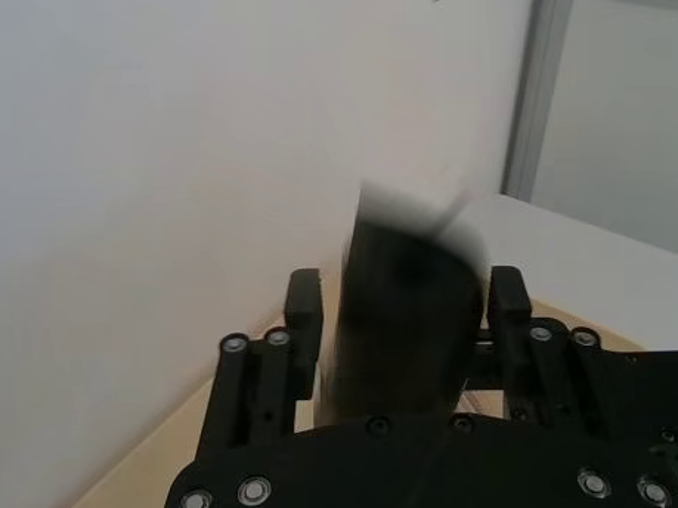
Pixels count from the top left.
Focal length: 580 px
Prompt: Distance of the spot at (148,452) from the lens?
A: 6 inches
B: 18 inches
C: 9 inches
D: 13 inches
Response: D

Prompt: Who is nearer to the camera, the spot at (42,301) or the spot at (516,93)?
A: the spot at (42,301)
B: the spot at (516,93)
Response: A

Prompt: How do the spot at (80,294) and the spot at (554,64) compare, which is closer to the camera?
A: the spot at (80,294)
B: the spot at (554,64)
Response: A

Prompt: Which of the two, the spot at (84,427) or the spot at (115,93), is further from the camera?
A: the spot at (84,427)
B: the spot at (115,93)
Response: A

